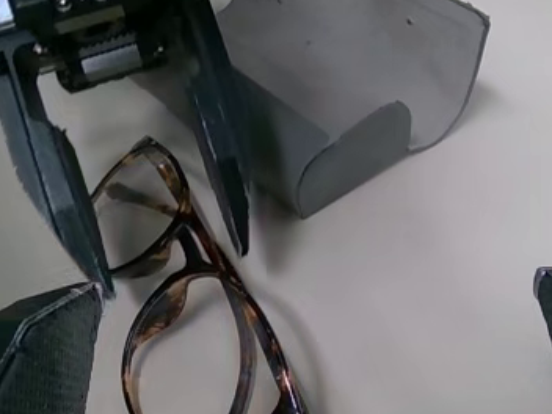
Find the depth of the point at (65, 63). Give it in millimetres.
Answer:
189
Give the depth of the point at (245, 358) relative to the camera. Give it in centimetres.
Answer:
18.0
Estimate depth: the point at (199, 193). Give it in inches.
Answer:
9.2
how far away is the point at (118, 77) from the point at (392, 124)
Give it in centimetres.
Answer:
10.0
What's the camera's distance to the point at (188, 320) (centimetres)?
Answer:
19.0
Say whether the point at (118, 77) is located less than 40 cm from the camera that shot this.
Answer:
yep
